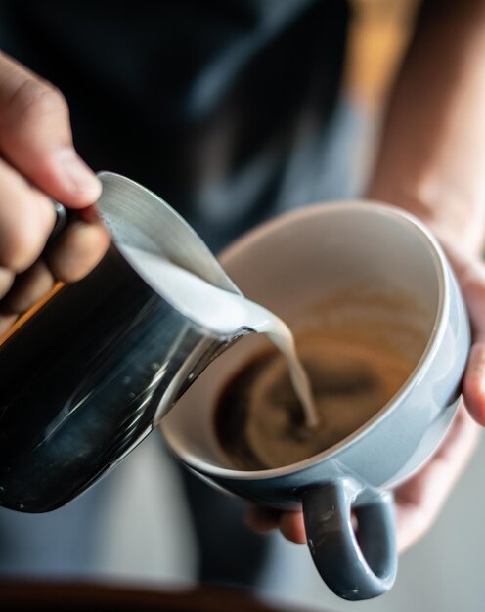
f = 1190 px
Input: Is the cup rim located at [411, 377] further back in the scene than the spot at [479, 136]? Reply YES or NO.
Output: NO
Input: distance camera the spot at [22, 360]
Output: 12.7 inches
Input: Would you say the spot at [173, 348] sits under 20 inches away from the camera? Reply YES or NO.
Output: YES
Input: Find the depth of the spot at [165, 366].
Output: 12.4 inches
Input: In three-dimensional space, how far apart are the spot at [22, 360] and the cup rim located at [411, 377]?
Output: 4.3 inches
